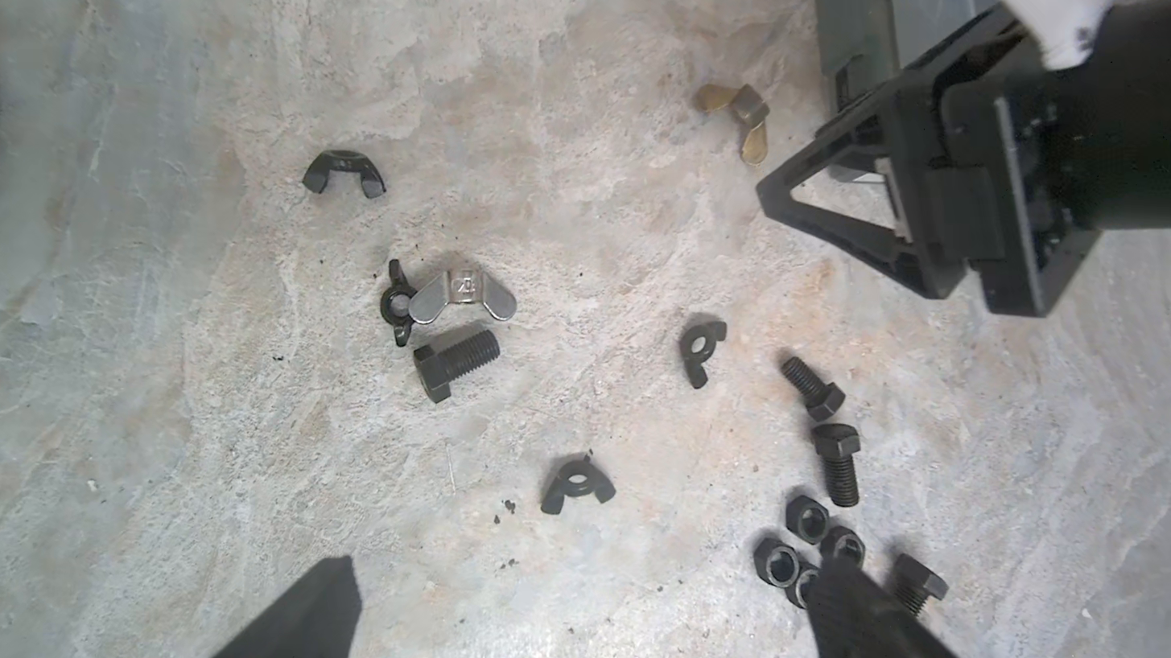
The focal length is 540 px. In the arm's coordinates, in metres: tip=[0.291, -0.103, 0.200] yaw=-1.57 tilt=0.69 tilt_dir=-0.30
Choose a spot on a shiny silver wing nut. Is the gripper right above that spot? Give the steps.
Shiny silver wing nut: pixel (463, 296)
Where the gripper would land: (491, 452)
Offset right in the image ≈ -0.017 m
Offset up in the image ≈ 0.073 m
Image right, in the arm's axes = (cos(yaw), sin(yaw)) = (cos(-1.57), sin(-1.57)) = (0.001, -1.000)
Image up, in the arm's axes = (-sin(yaw), cos(yaw)) = (1.000, 0.001)
Move = offset right * image right + offset up * image up = -0.017 * (0.001, -1.000) + 0.073 * (1.000, 0.001) = (0.073, 0.017) m
Target = tip + move = (0.291, -0.103) + (0.073, 0.017) = (0.364, -0.086) m
Length of the move = sqrt(0.073^2 + 0.017^2) = 0.075 m
Lined up (within 0.02 m)? 0.075 >= 0.02, so no
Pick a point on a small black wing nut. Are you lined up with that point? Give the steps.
Small black wing nut: pixel (394, 304)
Where the gripper would land: (491, 452)
Offset right in the image ≈ -0.051 m
Offset up in the image ≈ 0.071 m
Image right, in the arm's axes = (cos(yaw), sin(yaw)) = (cos(-1.57), sin(-1.57)) = (0.001, -1.000)
Image up, in the arm's axes = (-sin(yaw), cos(yaw)) = (1.000, 0.001)
Move = offset right * image right + offset up * image up = -0.051 * (0.001, -1.000) + 0.071 * (1.000, 0.001) = (0.071, 0.051) m
Target = tip + move = (0.291, -0.103) + (0.071, 0.051) = (0.362, -0.052) m
Length of the move = sqrt(0.071^2 + 0.051^2) = 0.087 m
Lined up (within 0.02 m)? 0.087 >= 0.02, so no
